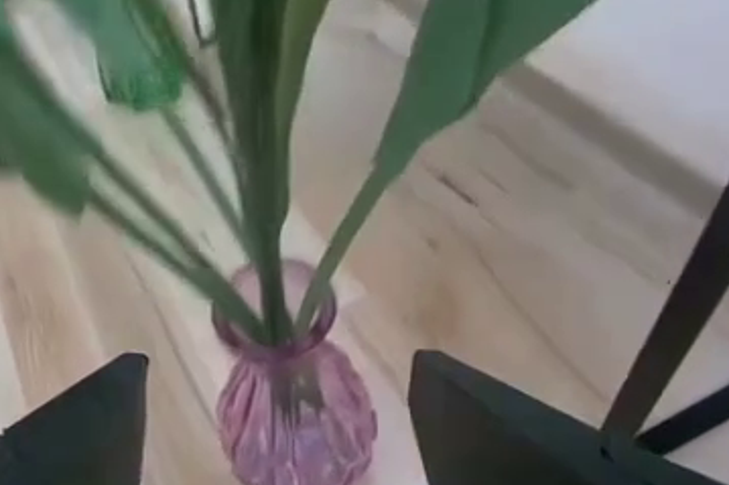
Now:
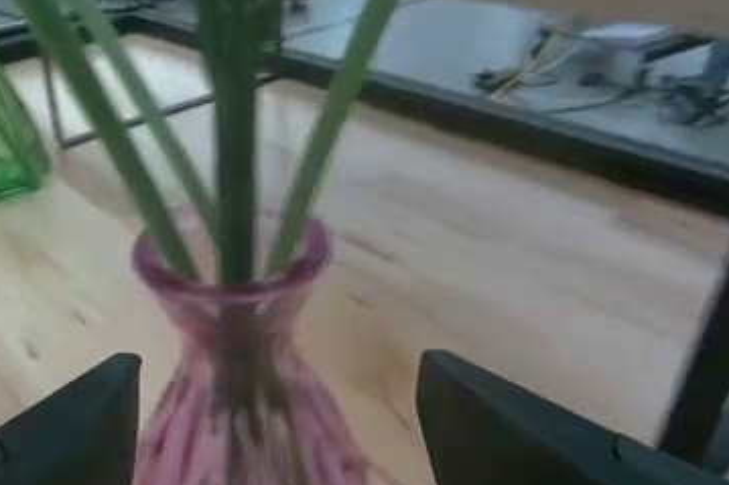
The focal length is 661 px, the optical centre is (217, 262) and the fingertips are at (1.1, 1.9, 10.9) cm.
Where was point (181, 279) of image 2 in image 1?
[239, 339]
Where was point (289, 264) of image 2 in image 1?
[309, 328]
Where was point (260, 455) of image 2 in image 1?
[293, 424]
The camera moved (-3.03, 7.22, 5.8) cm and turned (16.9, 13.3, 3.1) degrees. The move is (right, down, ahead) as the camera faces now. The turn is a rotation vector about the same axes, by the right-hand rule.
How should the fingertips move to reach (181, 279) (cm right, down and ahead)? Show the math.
Match in image 1: (239, 339)
Lens distortion: small
Corrected for the turn = (239, 339) rotated by (-16.9, -13.3, -3.1) degrees = (88, 558)
Disparity in y = 558 - 279 = 279 px
Pixels from centre = 558 - 262 = 296 px
Depth = (focal length * move down - pixels from centre * move ahead) / disparity = (661 * 7.22 - 296 * 5.8) / 279 = (4772.42 - 1716.8) / 279 = 3055.62 / 279 = 11.0 cm
Right of the camera = (x - centre x) * depth / focal length = (181 - 217) * 11.0 / 661 = -0.6 cm
Down from the camera = (y - centre y) * depth / focal length = (279 - 262) * 11.0 / 661 = 0.3 cm
Offset = (right, down, depth) - fingertips = (-0.6, 0.3, 11.0) - (1.1, 1.9, 10.9) = (-1.7, -1.6, 0.1) cm
Between the fingers? maybe
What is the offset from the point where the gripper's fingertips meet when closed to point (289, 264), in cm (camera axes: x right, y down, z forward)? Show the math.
Match in image 1: (309, 328)
Lens distortion: small
Corrected for the turn = (309, 328) rotated by (-16.9, -13.3, -3.1) degrees = (164, 536)
Disparity in y = 536 - 264 = 272 px
Pixels from centre = 536 - 262 = 274 px
Depth = (focal length * move down - pixels from centre * move ahead) / disparity = (661 * 7.22 - 274 * 5.8) / 272 = (4772.42 - 1589.2) / 272 = 3183.22 / 272 = 11.7 cm
Right of the camera = (x - centre x) * depth / focal length = (289 - 217) * 11.7 / 661 = 1.3 cm
Down from the camera = (y - centre y) * depth / focal length = (264 - 262) * 11.7 / 661 = 0.0 cm
Offset = (right, down, depth) - fingertips = (1.3, 0.0, 11.7) - (1.1, 1.9, 10.9) = (0.2, -1.9, 0.8) cm
Between the fingers? maybe
